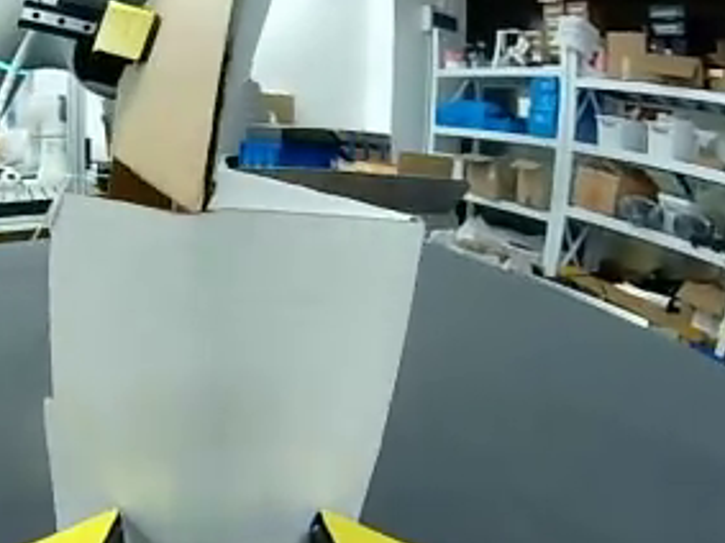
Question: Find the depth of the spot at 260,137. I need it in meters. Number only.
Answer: 2.418

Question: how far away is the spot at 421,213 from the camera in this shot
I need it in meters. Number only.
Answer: 2.536

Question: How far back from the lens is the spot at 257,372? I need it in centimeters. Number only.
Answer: 8.8

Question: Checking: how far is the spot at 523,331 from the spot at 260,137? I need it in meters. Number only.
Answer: 2.128

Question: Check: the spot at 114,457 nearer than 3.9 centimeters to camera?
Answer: no

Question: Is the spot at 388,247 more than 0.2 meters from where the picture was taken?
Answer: no

